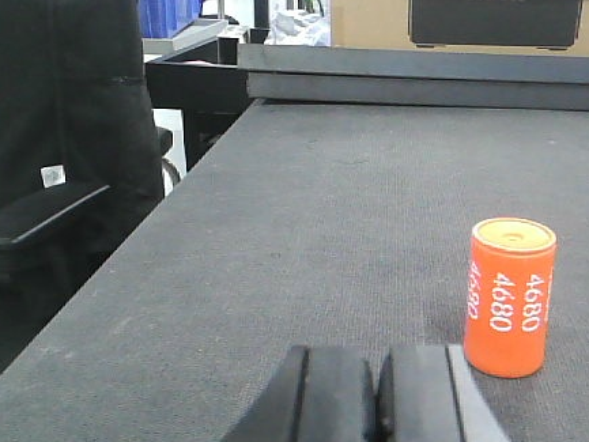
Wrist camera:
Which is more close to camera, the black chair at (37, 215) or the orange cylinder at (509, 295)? orange cylinder
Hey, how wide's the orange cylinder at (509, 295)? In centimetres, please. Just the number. 4.5
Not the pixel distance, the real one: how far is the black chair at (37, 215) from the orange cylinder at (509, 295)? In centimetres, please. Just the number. 65.9
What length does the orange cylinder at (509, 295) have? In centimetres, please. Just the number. 8.8
